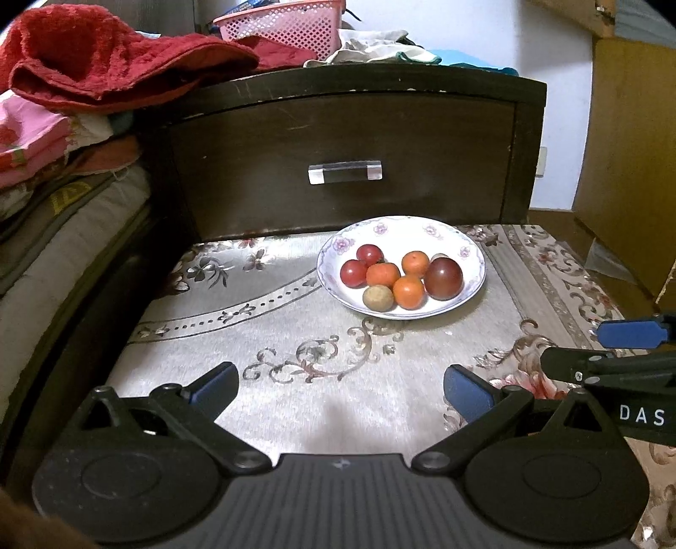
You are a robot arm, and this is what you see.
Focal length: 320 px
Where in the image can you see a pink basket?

(283, 25)

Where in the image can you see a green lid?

I can't answer that: there isn't a green lid in the photo.

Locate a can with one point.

No can in view, so I can't say.

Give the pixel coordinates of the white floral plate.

(467, 245)

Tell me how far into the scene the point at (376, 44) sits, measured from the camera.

35.1 centimetres or so.

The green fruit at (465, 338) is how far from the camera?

There isn't a green fruit in this view.

